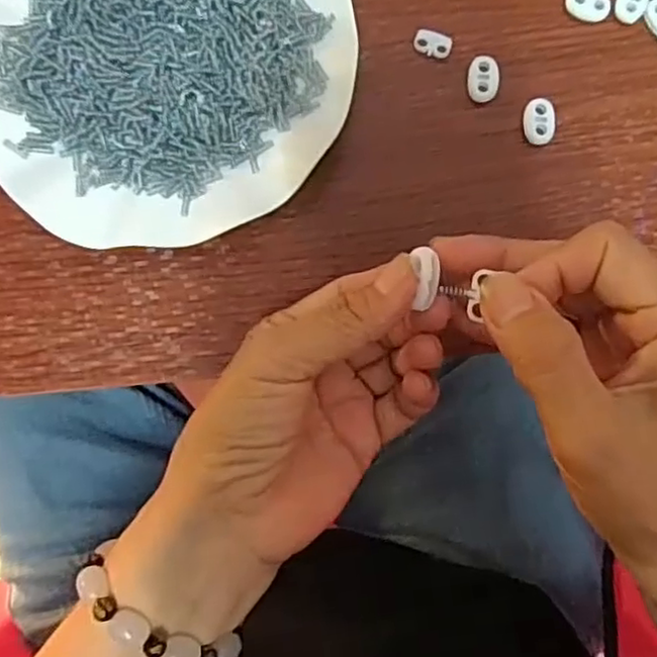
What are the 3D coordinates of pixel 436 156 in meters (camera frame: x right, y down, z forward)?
(0.055, -0.087, 0.336)

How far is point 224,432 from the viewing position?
9.15 inches

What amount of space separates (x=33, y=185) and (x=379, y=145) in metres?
0.164

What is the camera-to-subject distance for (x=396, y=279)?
9.38 inches

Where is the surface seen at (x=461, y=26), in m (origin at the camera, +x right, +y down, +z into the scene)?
(0.069, -0.155, 0.339)

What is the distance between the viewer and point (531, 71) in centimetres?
33.5

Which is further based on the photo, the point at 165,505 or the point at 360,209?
the point at 360,209

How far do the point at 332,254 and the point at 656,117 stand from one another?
180 mm

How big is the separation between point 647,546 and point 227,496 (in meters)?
0.139

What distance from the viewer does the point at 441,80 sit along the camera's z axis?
33.8 cm

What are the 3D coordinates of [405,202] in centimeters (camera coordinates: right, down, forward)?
(4.0, -6.4, 33.7)

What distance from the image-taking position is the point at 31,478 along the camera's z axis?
1.426 ft

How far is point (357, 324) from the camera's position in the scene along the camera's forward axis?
0.235 meters

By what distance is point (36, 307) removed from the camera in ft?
1.126

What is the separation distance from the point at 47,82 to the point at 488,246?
22.4 centimetres

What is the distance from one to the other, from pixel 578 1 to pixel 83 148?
25.5 cm

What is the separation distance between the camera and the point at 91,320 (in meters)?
0.344

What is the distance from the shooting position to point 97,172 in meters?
0.328

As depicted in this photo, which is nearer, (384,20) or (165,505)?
(165,505)

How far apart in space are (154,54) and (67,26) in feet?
0.139
